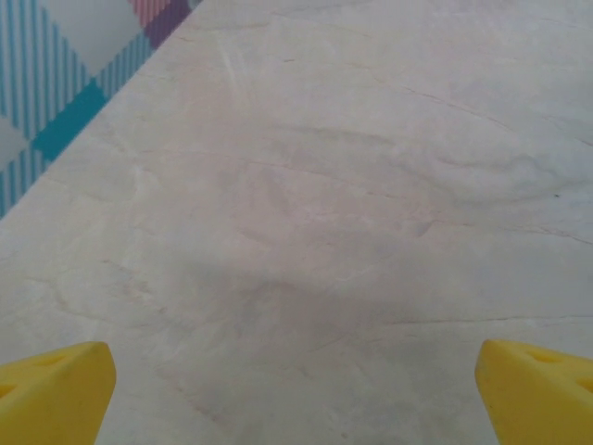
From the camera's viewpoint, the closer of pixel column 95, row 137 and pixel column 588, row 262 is pixel column 588, row 262.
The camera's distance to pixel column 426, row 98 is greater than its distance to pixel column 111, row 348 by 58 millimeters.
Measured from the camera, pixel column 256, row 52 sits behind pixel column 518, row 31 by 43 millimeters.
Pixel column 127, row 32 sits 370 millimeters from the camera.
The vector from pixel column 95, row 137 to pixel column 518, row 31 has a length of 314 millimeters.
